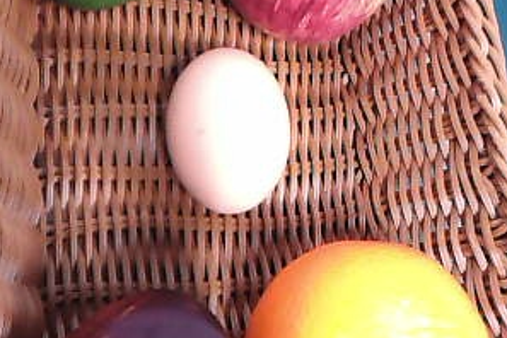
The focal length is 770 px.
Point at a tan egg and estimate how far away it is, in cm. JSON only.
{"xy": [229, 123], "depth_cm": 25.8}
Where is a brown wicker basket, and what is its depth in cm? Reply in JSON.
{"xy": [65, 214], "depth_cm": 27.3}
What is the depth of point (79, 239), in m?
0.273
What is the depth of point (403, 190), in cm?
29.9
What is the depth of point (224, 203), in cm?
26.3
